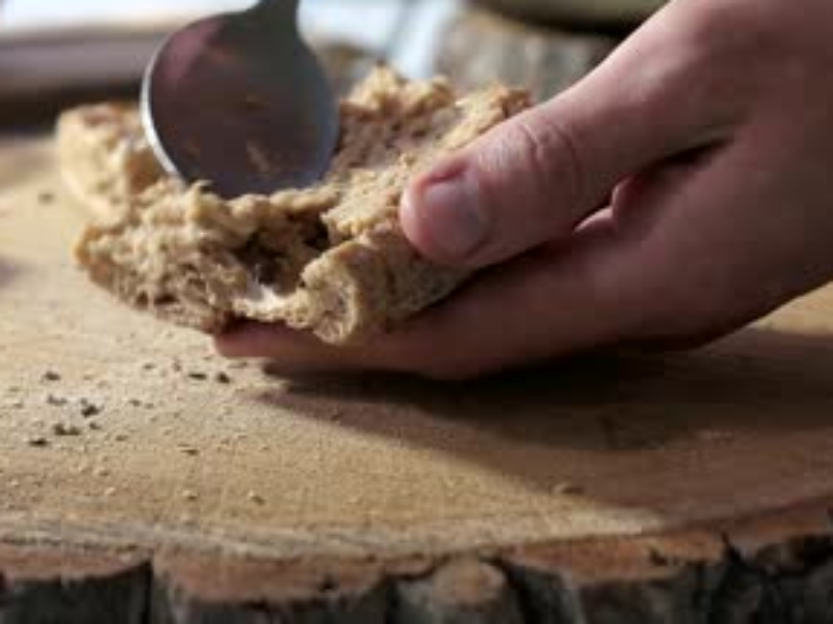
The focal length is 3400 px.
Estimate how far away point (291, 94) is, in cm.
84.9
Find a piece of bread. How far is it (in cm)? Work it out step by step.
Position in the image: (303, 227)
Endpoints: (123, 297), (523, 105)
Span in pixels = √((523 - 123)² + (297 - 105)²) = 444 px
Physical span ≈ 10.2 cm
Distance = focal length × physical span / span in pixels = 3400 × 10.2 / 444 = 78.1 cm
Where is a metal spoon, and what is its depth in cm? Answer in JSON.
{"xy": [245, 97], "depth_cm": 85.0}
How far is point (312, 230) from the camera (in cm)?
78.1
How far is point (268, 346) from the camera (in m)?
0.769
